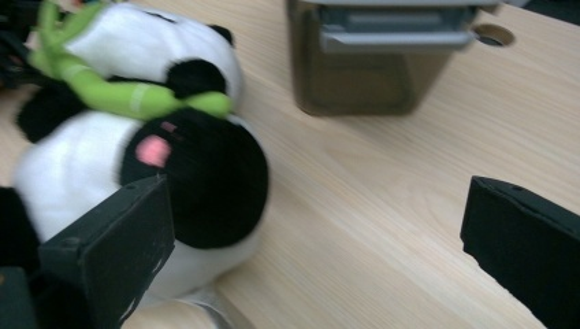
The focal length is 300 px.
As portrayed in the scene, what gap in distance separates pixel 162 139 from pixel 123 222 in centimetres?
7.5

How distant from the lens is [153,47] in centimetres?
18.9

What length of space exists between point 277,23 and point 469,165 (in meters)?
0.277

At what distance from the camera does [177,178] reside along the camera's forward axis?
123 mm

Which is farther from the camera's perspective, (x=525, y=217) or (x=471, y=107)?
(x=471, y=107)

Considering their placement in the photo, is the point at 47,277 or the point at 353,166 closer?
the point at 47,277

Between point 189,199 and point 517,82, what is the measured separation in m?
0.357

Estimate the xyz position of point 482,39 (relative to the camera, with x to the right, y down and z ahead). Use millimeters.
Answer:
(249, -162, 381)

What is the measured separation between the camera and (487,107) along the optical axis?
0.294 metres

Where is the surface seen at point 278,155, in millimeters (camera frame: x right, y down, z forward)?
(-10, -8, 264)

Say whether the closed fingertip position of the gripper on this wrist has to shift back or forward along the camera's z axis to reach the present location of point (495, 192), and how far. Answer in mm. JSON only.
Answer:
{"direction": "back", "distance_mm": 40}

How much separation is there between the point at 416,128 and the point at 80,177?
0.862 feet

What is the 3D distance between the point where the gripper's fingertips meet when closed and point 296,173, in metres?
0.141

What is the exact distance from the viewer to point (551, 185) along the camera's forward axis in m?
0.243

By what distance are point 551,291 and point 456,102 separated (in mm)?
277

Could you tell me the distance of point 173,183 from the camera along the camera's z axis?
12.3 cm

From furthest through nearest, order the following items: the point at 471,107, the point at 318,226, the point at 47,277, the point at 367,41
1. the point at 471,107
2. the point at 318,226
3. the point at 367,41
4. the point at 47,277

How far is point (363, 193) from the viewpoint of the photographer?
9.49 inches

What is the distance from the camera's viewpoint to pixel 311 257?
213 mm

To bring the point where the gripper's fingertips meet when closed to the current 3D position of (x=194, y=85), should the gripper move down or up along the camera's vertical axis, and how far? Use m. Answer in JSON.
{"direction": "up", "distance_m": 0.048}

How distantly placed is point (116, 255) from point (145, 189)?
0.058ft

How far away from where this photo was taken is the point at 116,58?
185 mm

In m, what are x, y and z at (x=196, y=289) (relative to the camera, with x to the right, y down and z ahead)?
(-0.062, 0.084, 0.197)

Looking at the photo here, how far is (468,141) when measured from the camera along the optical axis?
0.884ft

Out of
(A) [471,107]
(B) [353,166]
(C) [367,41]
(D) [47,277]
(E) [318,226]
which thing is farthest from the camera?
(A) [471,107]

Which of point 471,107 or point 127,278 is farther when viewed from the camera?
point 471,107

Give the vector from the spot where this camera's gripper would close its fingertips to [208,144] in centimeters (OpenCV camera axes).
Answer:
(-4.5, -1.5, 2.1)
